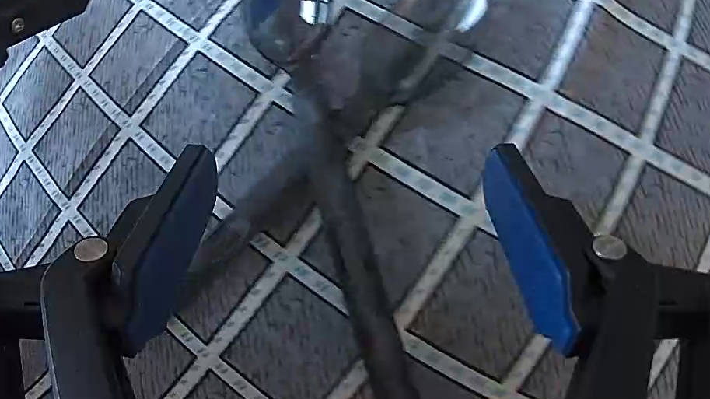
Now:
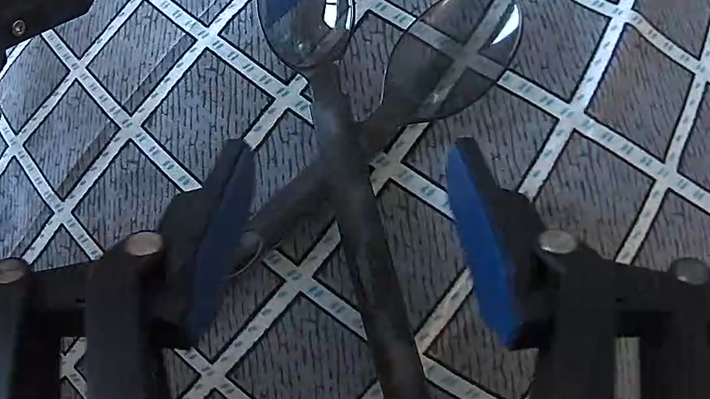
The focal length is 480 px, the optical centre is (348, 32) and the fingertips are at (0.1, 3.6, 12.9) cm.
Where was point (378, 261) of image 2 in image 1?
[357, 241]
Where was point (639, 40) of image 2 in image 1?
[609, 19]
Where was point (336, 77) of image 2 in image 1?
[314, 70]
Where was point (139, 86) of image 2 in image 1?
[137, 89]
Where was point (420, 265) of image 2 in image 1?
[398, 243]
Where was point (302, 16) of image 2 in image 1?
[283, 16]
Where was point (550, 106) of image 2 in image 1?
[520, 86]
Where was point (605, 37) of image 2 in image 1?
[573, 18]
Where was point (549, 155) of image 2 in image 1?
[520, 133]
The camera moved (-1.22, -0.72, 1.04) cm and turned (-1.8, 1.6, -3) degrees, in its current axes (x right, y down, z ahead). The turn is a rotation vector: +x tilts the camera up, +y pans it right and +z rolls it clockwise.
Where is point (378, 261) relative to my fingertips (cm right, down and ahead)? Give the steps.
In image 1: (357, 241)
Lens distortion: large, but it has little effect on this depth
Without the rotation = (357, 241) rotated by (1.8, -1.6, 3) degrees = (333, 223)
Parallax in x = 333 - 378 = -45 px
Pixels from centre = 333 - 348 = -15 px
Depth = (focal length · move right - pixels from centre · move ahead) / parallax = (480 · (-1.22) - (-15) · 1.04) / (-45) = (-585.6 - (-15.6)) / (-45) = -570 / (-45) = 12.7 cm
Right of the camera ≈ 0.9 cm
Down from the camera ≈ 6.6 cm
Offset = (right, down, depth) - fingertips = (0.9, 6.6, 12.7) - (0.1, 3.6, 12.9) = (0.8, 3.0, -0.2) cm
Between the fingers? no
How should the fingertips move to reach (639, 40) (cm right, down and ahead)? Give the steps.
In image 1: (609, 19)
Lens distortion: too large to triangulate
Estimated depth ≈ 14.3 cm
Right of the camera ≈ 10.0 cm
Down from the camera ≈ 0.2 cm
Offset = (right, down, depth) - fingertips = (10.0, 0.2, 14.3) - (0.1, 3.6, 12.9) = (9.9, -3.4, 1.4) cm
Between the fingers? no
